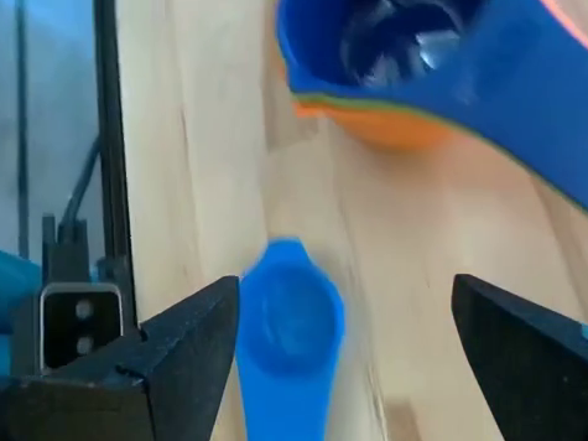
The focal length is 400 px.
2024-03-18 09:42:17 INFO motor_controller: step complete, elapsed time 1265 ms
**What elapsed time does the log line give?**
The log line gives an elapsed time of 1265 ms.

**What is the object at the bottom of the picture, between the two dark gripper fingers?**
A blue measuring spoon or scoop

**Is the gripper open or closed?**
Open

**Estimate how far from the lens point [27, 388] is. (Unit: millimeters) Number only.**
38

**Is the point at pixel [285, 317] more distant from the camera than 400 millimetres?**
No.

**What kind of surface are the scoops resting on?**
A light wooden surface

